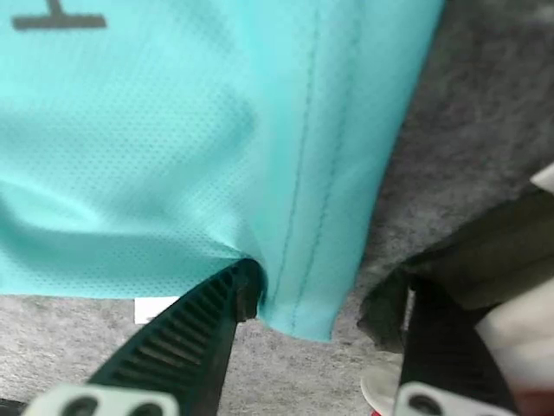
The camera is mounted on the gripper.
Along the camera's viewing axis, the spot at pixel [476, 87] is 0.076 m out.
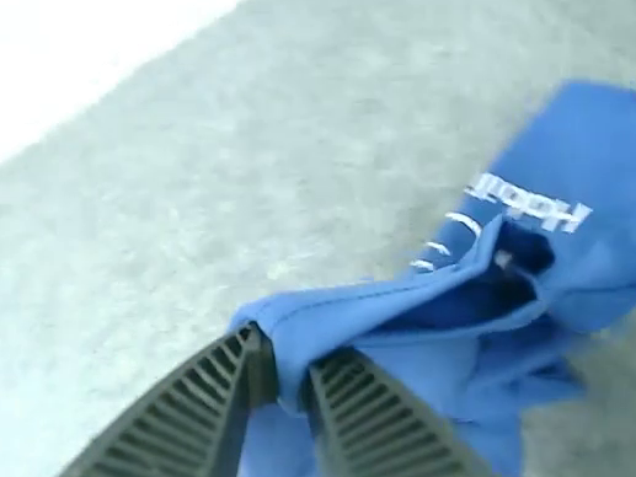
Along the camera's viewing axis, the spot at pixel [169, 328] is 0.385 m out.
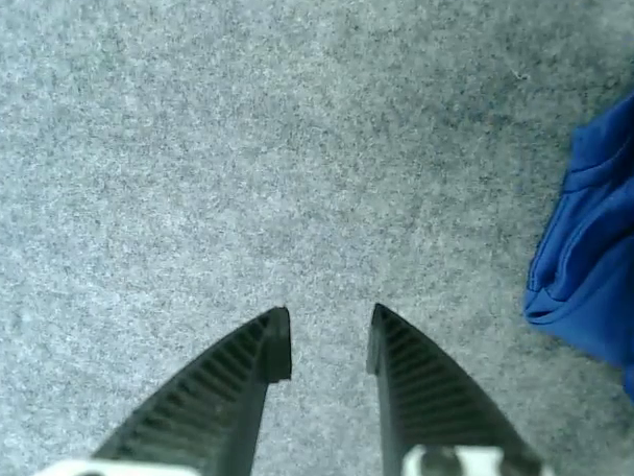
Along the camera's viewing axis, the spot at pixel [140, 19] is 0.186 m out.
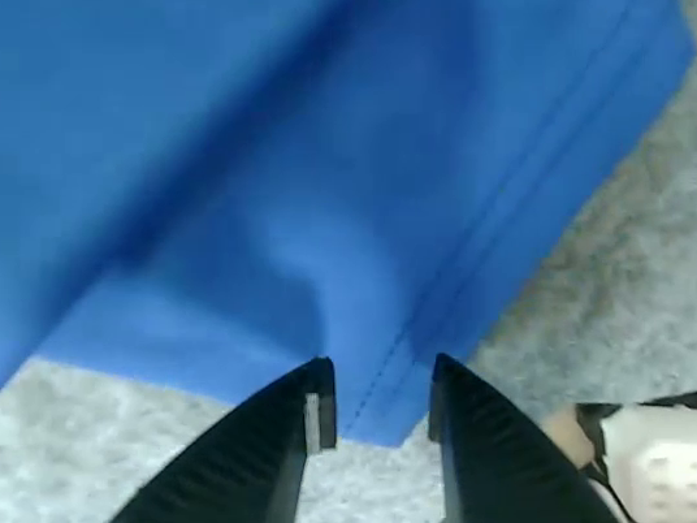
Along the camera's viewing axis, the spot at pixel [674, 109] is 0.108 m out.
